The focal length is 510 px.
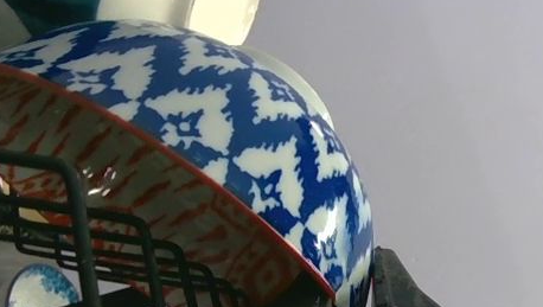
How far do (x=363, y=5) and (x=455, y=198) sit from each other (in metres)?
0.28

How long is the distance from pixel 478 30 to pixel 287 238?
2.135 ft

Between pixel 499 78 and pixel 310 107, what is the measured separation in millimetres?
599

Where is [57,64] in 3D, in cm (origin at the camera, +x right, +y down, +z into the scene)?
(-4.1, -1.7, 11.1)

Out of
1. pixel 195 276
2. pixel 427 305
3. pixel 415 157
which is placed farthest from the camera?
pixel 415 157

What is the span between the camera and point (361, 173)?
2.044ft

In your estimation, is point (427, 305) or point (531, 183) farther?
point (531, 183)

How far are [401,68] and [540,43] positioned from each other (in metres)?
0.19

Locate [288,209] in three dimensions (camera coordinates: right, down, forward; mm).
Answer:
(4, 11, 101)

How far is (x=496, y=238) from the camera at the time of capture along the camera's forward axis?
0.58m

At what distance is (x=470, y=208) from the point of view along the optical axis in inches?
23.51

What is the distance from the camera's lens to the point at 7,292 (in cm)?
42.5

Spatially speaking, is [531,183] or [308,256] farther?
[531,183]

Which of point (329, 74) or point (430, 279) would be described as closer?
point (430, 279)

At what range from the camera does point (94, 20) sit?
138 millimetres

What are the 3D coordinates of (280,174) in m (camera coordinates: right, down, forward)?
(0.002, 0.004, 0.103)

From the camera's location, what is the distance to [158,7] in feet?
0.52

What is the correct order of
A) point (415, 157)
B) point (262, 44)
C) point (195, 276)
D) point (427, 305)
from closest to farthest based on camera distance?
point (427, 305) < point (195, 276) < point (415, 157) < point (262, 44)

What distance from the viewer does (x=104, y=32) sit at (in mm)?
124

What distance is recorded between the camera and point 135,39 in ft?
0.39

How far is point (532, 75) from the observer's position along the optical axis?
0.64 metres

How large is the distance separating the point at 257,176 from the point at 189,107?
0.02 m

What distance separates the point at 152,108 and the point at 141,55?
0.058 feet
